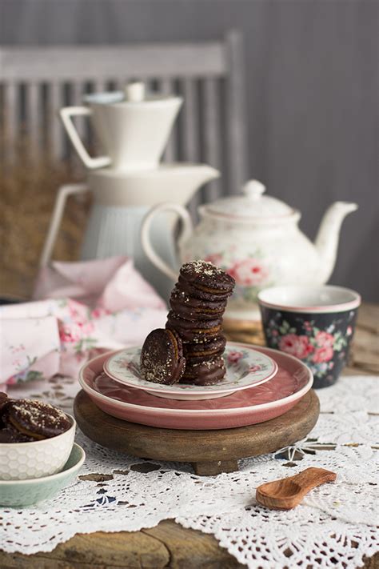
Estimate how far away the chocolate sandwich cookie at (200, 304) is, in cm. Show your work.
Opposite edges: (170, 298), (225, 310)
True span across the view ~ 4.8 cm
Apparent span = sqrt((225 - 170)**2 + (310 - 298)**2) = 56 px
Focal length ~ 1320 px
Depth = focal length * true span / apparent span = 1320 * 4.8 / 56 = 113.1 cm
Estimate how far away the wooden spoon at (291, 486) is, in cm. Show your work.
Opposite edges: (257, 502), (336, 474)
True span across the view ~ 6.6 cm
Apparent span = sqrt((336 - 257)**2 + (502 - 474)**2) = 84 px
Depth = focal length * true span / apparent span = 1320 * 6.6 / 84 = 103.7 cm
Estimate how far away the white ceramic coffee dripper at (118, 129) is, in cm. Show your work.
Opposite edges: (59, 112), (179, 112)
True span across the view ~ 14.5 cm
Apparent span = 179 - 59 = 120 px
Depth = focal length * true span / apparent span = 1320 * 14.5 / 120 = 159.5 cm
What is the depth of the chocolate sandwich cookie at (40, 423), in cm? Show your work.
Opposite edges: (0, 420), (71, 420)
True span across the view ~ 5.5 cm
Apparent span = 71 - 0 = 71 px
Depth = focal length * true span / apparent span = 1320 * 5.5 / 71 = 102.3 cm
